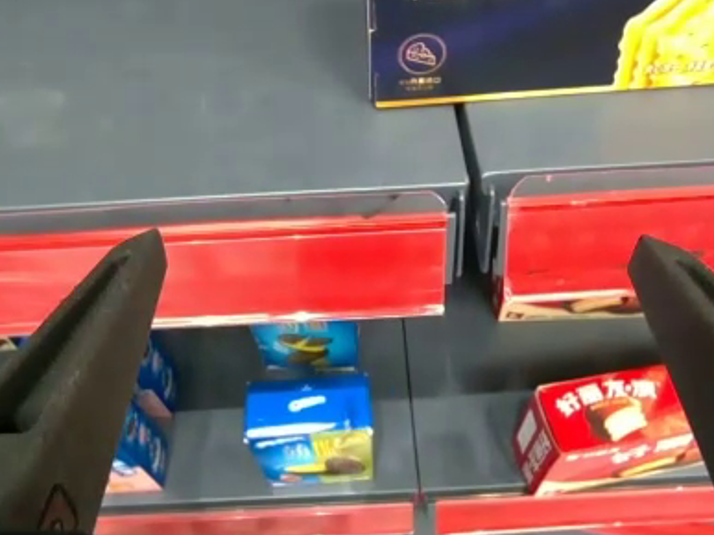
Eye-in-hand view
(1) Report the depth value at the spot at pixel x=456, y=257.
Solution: 21 cm
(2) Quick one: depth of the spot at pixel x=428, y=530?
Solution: 59 cm
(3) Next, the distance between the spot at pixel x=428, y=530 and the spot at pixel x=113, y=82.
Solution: 51 cm
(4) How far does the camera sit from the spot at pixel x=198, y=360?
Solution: 61 cm
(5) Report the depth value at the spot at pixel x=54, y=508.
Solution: 8 cm
